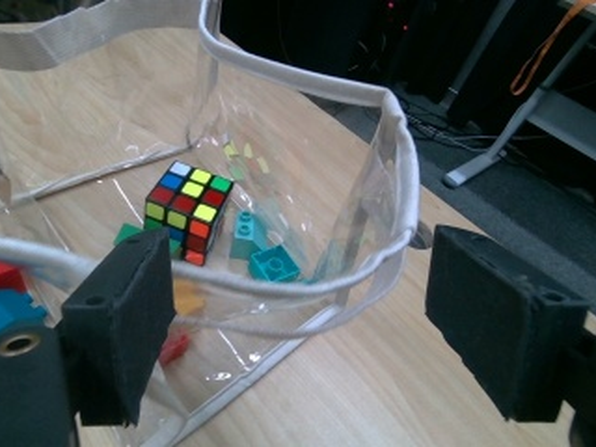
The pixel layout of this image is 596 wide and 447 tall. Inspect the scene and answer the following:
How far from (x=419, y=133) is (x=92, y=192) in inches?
72.84

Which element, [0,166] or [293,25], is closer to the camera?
[0,166]

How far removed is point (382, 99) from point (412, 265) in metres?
0.260

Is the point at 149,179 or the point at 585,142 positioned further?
the point at 585,142

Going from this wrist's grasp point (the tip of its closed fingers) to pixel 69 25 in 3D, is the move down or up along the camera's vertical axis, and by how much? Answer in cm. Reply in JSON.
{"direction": "up", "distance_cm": 13.0}

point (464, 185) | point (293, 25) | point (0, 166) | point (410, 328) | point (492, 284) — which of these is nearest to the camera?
point (492, 284)

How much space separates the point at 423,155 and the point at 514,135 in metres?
0.502

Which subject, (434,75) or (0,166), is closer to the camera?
(0,166)

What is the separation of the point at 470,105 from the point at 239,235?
2.021 meters

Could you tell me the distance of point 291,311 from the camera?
0.341 metres

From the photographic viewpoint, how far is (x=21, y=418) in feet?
0.152

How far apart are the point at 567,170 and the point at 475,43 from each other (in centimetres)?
74.0

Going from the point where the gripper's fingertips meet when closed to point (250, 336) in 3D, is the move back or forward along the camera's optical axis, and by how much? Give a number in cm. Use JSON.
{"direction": "forward", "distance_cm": 20.1}

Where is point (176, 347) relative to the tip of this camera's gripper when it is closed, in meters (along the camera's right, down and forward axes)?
(-0.086, 0.080, 0.166)

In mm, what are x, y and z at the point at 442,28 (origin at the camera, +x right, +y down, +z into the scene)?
(699, -949, 2028)

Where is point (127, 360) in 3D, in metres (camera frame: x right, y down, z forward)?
(-0.029, 0.023, 0.067)

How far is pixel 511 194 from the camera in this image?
6.045 feet

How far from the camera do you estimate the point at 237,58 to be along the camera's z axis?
0.676 feet

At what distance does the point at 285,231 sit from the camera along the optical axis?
0.403 m

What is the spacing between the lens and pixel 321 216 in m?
0.432

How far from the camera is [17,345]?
0.199ft

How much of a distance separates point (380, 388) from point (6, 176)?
334 millimetres

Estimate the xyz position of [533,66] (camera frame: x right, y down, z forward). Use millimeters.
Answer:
(751, -504, 1354)

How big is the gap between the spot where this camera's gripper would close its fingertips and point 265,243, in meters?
0.251

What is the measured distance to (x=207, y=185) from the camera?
332 mm

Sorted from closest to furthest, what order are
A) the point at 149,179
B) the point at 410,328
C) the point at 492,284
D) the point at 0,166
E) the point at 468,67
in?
the point at 492,284 < the point at 0,166 < the point at 410,328 < the point at 149,179 < the point at 468,67

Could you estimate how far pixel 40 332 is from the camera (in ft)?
0.201
